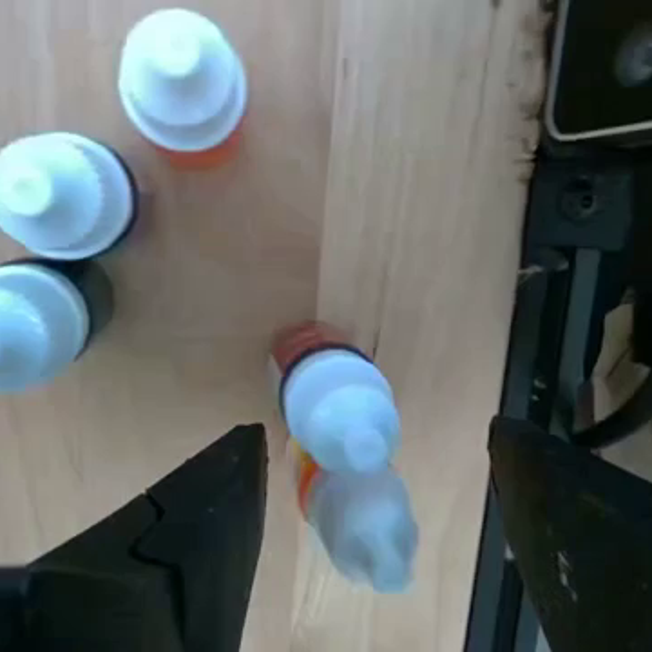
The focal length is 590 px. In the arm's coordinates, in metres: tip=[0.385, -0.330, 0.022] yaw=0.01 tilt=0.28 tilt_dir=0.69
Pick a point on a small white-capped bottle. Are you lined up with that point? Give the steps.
Small white-capped bottle: pixel (334, 388)
Where the gripper would land: (374, 434)
Gap right in the picture ≈ -0.012 m
Gap up in the picture ≈ 0.015 m
Picture right, in the arm's axes = (cos(yaw), sin(yaw)) = (cos(0.01), sin(0.01)) = (1.000, 0.010)
Picture up, in the arm's axes = (-sin(yaw), cos(yaw)) = (-0.010, 1.000)
Move = gap right * picture right + gap up * picture up = -0.012 * (1.000, 0.010) + 0.015 * (-0.010, 1.000) = (-0.012, 0.015) m
Goal = tip + move = (0.385, -0.330) + (-0.012, 0.015) = (0.373, -0.315) m
Length of the move = sqrt((-0.012)^2 + 0.015^2) = 0.019 m
Lined up (within 0.02 m)? 0.019 < 0.02, so yes
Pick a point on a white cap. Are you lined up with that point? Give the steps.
White cap: pixel (180, 75)
Where the gripper would land: (374, 434)
Gap right in the picture ≈ -0.032 m
Gap up in the picture ≈ 0.055 m
Picture right, in the arm's axes = (cos(yaw), sin(yaw)) = (cos(0.01), sin(0.01)) = (1.000, 0.010)
Picture up, in the arm's axes = (-sin(yaw), cos(yaw)) = (-0.010, 1.000)
Move = gap right * picture right + gap up * picture up = -0.032 * (1.000, 0.010) + 0.055 * (-0.010, 1.000) = (-0.033, 0.055) m
Goal = tip + move = (0.385, -0.330) + (-0.033, 0.055) = (0.352, -0.275) m
Length of the move = sqrt((-0.033)^2 + 0.055^2) = 0.064 m
Lined up (within 0.02 m)? 0.064 >= 0.02, so no
